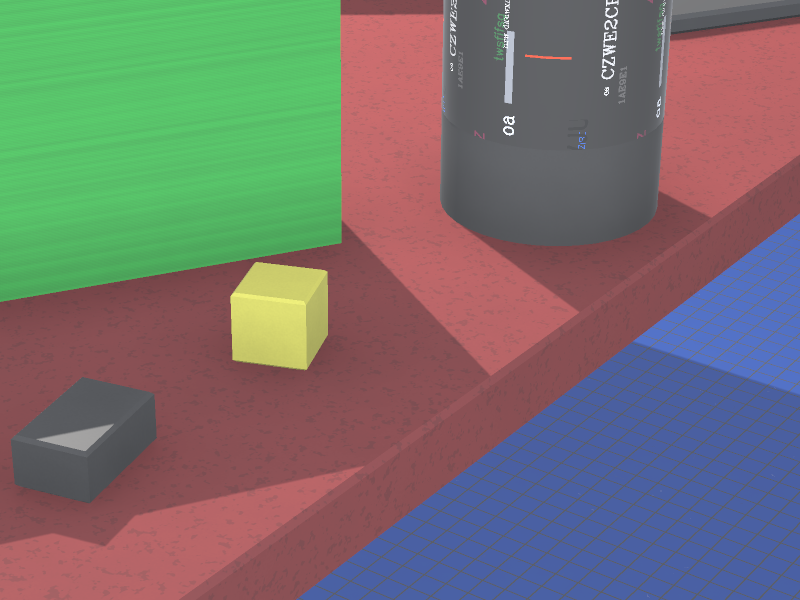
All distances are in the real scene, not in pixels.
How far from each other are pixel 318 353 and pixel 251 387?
1.28 inches

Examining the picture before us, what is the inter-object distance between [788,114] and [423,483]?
32.6 centimetres

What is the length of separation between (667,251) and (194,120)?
0.19 m

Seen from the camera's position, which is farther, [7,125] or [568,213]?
[568,213]

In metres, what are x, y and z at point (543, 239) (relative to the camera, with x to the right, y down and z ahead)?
(0.055, -0.023, 0.767)

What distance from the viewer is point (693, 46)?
973 millimetres

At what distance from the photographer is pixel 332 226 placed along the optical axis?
76.4 centimetres

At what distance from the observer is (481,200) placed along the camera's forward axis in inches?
30.33

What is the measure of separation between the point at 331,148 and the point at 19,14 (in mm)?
132

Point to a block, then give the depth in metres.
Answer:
(279,315), 0.669 metres

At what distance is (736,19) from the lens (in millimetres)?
997

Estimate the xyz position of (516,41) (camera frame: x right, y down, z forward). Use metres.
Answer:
(0.043, -0.095, 0.734)

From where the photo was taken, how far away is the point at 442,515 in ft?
5.73

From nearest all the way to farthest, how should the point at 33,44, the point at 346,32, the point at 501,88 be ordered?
the point at 33,44 < the point at 501,88 < the point at 346,32

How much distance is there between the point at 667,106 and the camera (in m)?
0.90

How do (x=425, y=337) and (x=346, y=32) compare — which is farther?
(x=346, y=32)

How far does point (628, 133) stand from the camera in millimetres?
756

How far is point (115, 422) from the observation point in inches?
23.97
